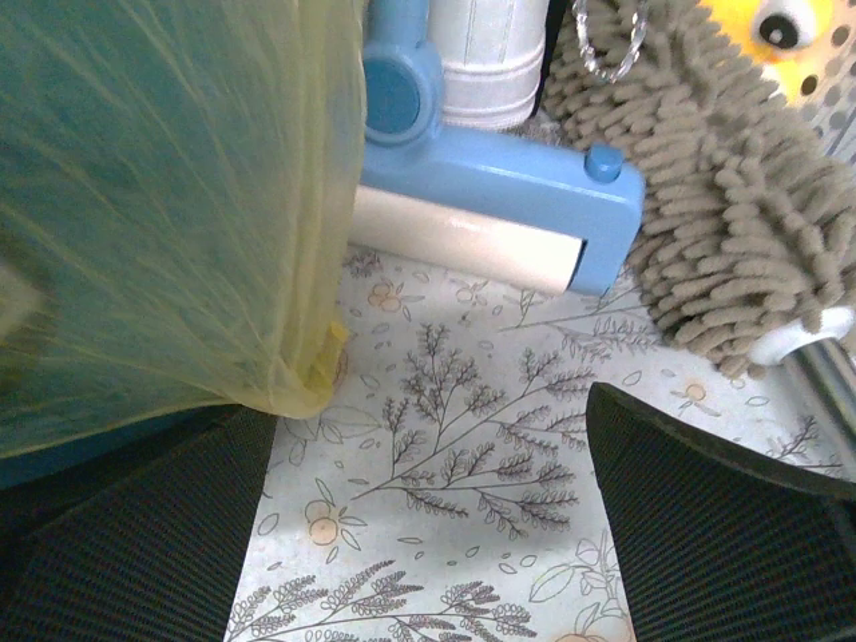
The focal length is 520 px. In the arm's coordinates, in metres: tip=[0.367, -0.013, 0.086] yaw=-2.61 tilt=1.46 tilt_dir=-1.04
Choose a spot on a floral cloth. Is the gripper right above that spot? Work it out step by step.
Floral cloth: at (432, 511)
Going straight down, the gripper lands at: (420, 473)
Offset right in the image ~ 0.005 m
Offset up in the image ~ -0.016 m
Image right, in the arm's axes = (cos(yaw), sin(yaw)) = (cos(-2.61), sin(-2.61)) = (-0.862, -0.507)
Image up, in the arm's axes = (-sin(yaw), cos(yaw)) = (0.507, -0.862)
Move = offset right * image right + offset up * image up = 0.005 * (-0.862, -0.507) + (-0.016) * (0.507, -0.862) = (-0.012, 0.011) m
Goal = tip + move = (0.367, -0.013) + (-0.012, 0.011) = (0.355, -0.002) m
Length of the move = sqrt((-0.012)**2 + 0.011**2) = 0.016 m
Lined up (within 0.02 m)? 0.016 < 0.02, so yes
